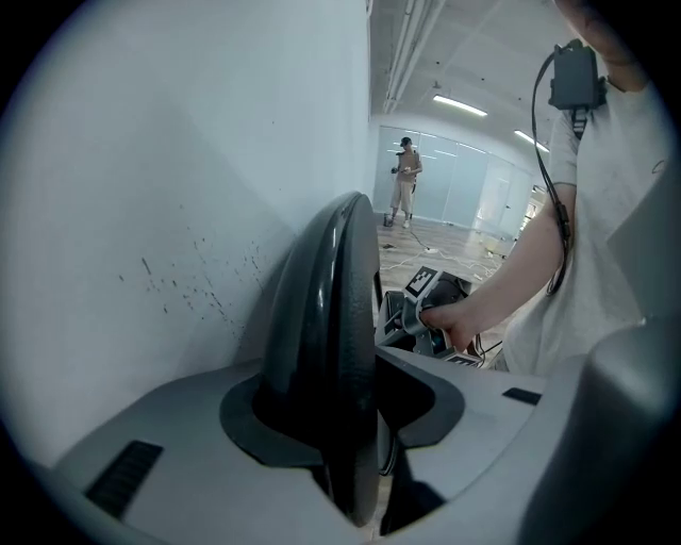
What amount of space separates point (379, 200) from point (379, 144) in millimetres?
1359

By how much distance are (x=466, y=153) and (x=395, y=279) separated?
410.2 cm

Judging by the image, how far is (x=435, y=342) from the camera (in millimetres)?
184

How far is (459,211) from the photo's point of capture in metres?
3.53

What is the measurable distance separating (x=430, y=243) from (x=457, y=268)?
75.9 centimetres

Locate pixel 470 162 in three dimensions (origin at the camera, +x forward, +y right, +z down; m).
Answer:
(2.851, 3.273, -2.716)

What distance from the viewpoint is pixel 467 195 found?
3.27 metres

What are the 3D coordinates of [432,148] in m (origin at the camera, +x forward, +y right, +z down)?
(2.939, 2.223, -2.927)

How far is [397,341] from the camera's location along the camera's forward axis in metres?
0.25

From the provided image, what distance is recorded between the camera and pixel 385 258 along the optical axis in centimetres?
190.4

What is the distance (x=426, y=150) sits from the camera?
9.837 feet

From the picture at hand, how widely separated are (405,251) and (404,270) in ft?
1.65

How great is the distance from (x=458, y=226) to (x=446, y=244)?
193.9 cm

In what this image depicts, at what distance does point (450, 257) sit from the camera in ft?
6.66

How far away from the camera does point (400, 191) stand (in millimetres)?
2782

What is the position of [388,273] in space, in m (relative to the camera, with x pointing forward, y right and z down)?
(1.634, 0.523, 0.015)

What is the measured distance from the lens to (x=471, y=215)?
349.3cm
